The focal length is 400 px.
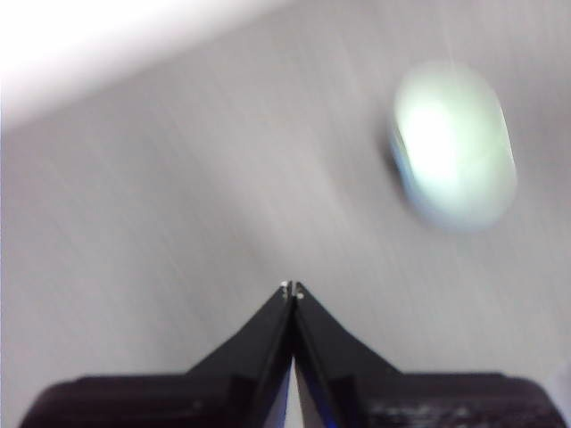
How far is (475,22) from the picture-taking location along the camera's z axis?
0.74 metres

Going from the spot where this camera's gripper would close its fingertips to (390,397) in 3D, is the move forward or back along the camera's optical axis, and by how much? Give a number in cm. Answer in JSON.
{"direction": "back", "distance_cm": 7.9}

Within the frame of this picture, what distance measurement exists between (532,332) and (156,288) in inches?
18.63

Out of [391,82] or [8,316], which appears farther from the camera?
[391,82]

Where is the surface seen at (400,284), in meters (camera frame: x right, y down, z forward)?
(0.140, 0.092, 0.527)

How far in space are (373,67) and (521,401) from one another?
719mm

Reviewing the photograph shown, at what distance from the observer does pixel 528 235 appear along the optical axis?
0.56m

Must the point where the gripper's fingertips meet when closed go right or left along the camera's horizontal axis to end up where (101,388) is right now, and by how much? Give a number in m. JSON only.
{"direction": "left", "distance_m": 0.026}

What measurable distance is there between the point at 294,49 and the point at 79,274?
1.658 ft

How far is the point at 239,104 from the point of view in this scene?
0.68 metres

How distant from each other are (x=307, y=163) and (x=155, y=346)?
331mm

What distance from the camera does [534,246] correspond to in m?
0.55

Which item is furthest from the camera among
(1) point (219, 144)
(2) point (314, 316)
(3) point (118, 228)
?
(1) point (219, 144)

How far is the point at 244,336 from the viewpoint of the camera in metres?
0.09

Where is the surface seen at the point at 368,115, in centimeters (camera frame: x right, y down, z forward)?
(12.4, -16.3, 66.4)

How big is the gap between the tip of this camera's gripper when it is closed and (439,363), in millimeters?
417

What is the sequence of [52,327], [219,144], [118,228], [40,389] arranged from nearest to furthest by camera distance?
[40,389] < [52,327] < [118,228] < [219,144]

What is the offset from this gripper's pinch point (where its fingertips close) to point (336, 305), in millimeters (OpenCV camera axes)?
(57, 89, 383)

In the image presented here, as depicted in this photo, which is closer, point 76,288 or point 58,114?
point 76,288

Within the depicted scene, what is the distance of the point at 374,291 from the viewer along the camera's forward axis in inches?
20.62

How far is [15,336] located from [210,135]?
38.1cm

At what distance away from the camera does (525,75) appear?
0.70 metres

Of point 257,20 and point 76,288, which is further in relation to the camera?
point 257,20

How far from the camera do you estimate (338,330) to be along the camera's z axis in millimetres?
97

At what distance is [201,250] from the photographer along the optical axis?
21.90 inches

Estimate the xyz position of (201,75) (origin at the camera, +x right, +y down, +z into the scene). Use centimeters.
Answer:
(-15.8, -24.3, 70.8)

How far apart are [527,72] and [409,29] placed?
0.712 ft
